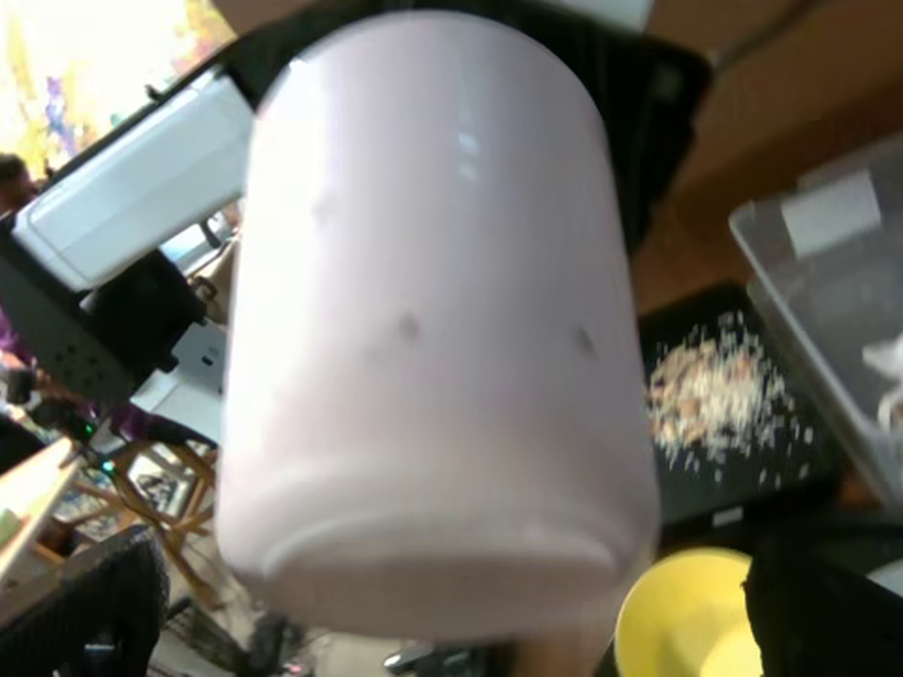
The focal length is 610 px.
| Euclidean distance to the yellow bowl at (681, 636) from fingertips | 43.0 centimeters |
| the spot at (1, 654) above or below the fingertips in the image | below |
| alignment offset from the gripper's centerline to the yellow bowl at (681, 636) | right by 16.6 centimeters / down by 31.3 centimeters |
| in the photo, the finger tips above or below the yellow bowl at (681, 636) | above |
